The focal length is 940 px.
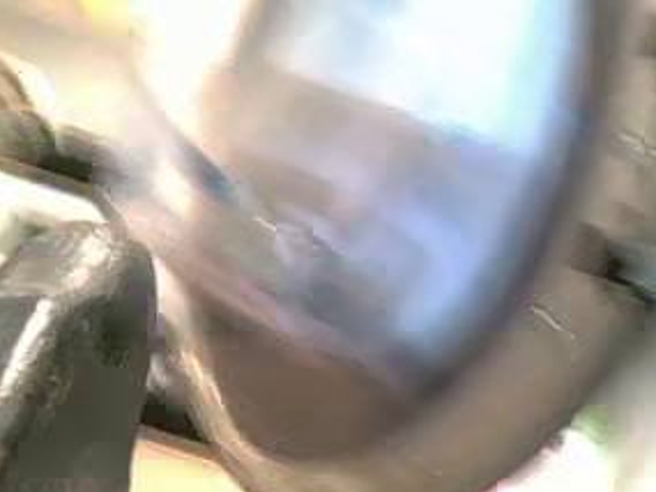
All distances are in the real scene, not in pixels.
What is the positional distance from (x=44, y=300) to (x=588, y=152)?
27.9cm

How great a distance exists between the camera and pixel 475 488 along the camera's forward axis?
344 millimetres

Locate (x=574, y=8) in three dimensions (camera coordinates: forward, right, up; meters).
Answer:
(0.342, 0.092, 0.088)

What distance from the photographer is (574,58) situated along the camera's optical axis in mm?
338

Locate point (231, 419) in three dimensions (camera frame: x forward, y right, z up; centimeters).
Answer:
(45.7, -4.7, -8.6)

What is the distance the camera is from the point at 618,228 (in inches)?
12.54

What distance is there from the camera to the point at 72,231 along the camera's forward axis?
8.8cm

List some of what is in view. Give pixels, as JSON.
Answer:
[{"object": "open porthole door", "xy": [433, 134]}]

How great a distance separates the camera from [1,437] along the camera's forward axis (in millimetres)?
63

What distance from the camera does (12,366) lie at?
6.8 cm

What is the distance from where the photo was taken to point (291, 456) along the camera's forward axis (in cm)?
41.5

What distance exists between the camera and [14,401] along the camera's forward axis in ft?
0.215

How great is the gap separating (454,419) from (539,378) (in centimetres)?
3.9
